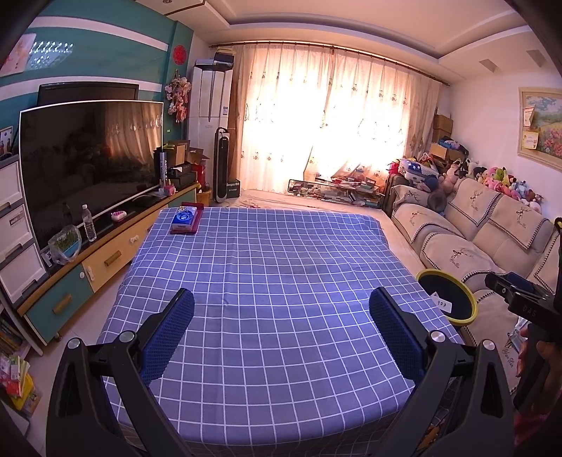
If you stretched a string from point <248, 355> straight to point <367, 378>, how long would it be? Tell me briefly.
15.9 cm
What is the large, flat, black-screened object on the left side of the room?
A television
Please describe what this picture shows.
The picture shows a living room with a cloth-covered table in the centre, a pale sofa with stuffed toys along its back, a cabinet on the left and bright curtained windows at the far end.
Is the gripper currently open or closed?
The gripper is open.
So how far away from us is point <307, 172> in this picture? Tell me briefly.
Estimated at 286.9 cm.
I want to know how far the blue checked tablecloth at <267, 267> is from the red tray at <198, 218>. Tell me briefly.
Somewhere around 24.9 cm.
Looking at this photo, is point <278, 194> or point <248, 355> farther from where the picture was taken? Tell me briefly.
That's point <278, 194>.
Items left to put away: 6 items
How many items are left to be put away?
There are 6 items left to be put away.
